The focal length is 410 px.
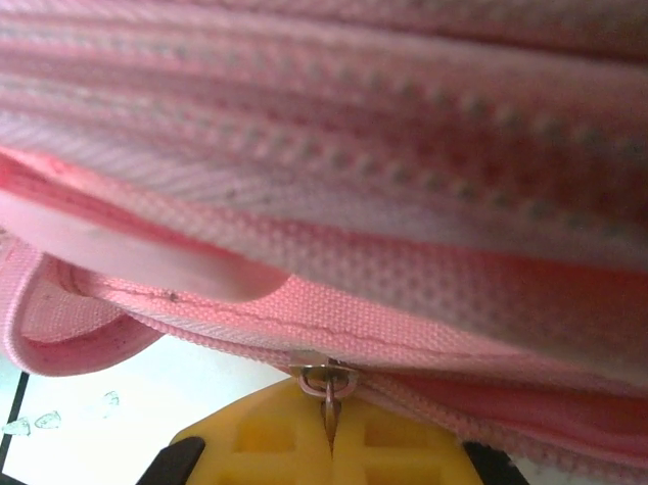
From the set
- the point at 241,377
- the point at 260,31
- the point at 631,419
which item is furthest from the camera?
the point at 241,377

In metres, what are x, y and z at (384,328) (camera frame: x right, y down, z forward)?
(0.010, 0.014, 0.064)

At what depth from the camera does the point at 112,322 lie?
0.087 metres

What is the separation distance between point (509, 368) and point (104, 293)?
0.069 meters

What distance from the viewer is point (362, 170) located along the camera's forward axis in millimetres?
46

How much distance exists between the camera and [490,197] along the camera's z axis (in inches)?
1.79

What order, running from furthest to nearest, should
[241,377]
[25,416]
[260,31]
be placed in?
1. [25,416]
2. [241,377]
3. [260,31]

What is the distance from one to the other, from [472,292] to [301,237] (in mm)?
22

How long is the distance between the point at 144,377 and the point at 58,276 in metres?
0.060

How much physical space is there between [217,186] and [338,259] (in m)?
0.017

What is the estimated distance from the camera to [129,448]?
0.112 metres

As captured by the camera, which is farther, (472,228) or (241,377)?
(241,377)

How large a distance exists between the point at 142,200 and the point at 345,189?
0.086 ft

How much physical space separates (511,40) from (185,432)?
72mm

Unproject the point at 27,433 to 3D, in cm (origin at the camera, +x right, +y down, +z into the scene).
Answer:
(-9.3, 6.0, 12.5)

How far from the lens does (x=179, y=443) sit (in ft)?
0.203

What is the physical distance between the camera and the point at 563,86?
4.3 cm

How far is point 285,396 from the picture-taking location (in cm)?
7.7

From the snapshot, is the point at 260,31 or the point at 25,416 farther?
the point at 25,416

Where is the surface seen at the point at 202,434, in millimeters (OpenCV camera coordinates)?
(-20, 31, 64)

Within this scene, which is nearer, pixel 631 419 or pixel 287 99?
pixel 287 99

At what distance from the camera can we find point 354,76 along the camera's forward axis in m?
0.044

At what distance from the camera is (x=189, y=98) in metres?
0.046
